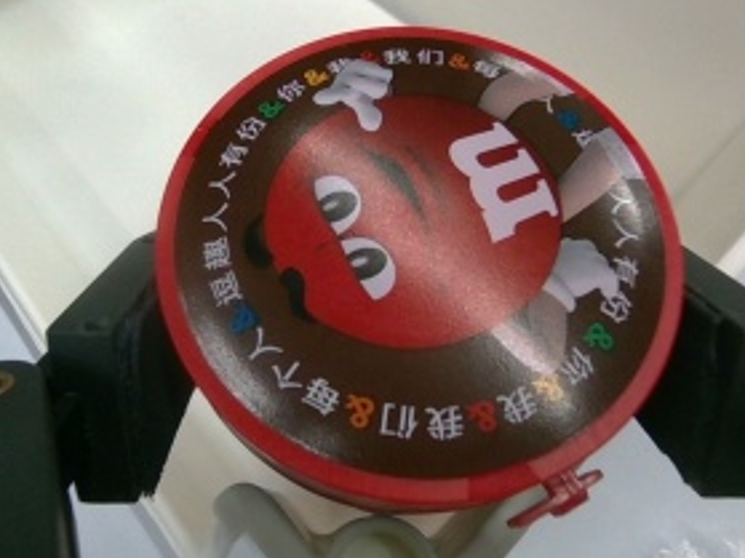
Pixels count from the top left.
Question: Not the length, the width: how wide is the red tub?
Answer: 0.063 meters

